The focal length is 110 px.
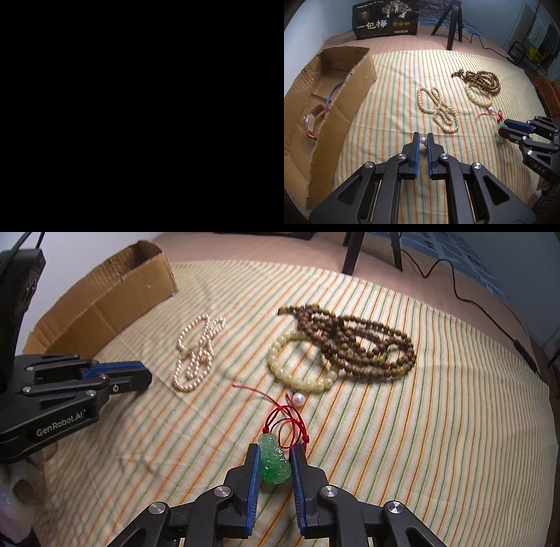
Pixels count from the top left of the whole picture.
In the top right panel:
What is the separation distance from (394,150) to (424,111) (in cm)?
6.9

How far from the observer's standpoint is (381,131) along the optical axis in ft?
0.432

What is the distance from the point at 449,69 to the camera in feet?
0.691

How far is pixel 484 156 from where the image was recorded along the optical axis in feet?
0.412

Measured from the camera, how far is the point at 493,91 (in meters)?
0.183

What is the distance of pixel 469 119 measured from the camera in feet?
0.506

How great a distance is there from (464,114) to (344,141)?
0.185 m

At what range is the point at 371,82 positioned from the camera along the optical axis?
0.164 metres

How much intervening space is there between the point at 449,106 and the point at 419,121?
51 mm

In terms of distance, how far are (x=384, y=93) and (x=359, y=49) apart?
0.090 meters

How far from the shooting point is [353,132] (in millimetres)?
125

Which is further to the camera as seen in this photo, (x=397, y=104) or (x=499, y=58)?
(x=499, y=58)

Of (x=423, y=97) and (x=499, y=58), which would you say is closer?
(x=423, y=97)

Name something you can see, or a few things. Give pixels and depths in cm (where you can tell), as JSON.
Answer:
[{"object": "pearl necklace", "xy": [439, 110]}, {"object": "cardboard box", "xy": [327, 96]}, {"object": "watch", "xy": [308, 121]}, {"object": "tripod", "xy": [452, 26], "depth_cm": 22.8}, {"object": "black printed bag", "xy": [386, 19]}, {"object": "small pearl earring", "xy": [423, 140], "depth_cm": 12.0}]

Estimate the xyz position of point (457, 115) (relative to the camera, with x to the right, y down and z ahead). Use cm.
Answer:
(5.3, 1.1, 15.4)

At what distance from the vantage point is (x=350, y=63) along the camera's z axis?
0.516ft

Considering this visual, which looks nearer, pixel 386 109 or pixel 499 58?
pixel 386 109

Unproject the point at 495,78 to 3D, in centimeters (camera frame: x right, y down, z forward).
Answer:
(18.6, -7.7, 21.3)
